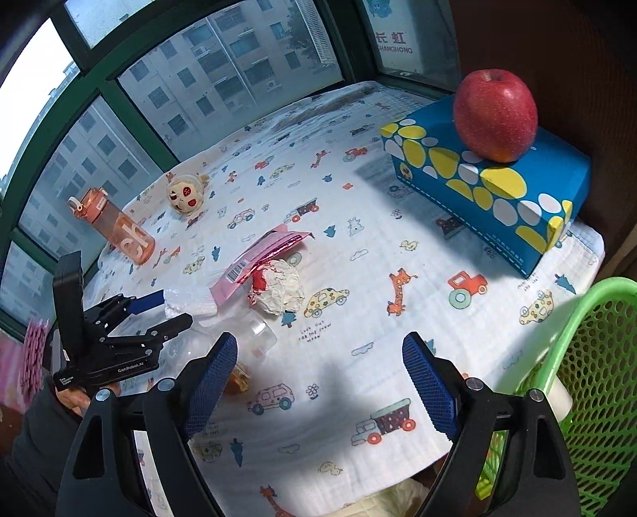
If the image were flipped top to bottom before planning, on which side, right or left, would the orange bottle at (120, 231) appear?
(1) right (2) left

2

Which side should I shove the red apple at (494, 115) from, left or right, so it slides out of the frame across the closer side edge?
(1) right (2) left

2

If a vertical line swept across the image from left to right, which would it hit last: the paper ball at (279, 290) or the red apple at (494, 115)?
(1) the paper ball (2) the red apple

2

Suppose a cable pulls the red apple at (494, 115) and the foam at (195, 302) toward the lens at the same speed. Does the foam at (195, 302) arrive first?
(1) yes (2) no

2

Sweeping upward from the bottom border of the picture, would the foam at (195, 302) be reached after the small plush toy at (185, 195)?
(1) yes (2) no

2

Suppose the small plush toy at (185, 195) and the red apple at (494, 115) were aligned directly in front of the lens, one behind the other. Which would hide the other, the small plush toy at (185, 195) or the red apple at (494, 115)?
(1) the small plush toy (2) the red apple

2

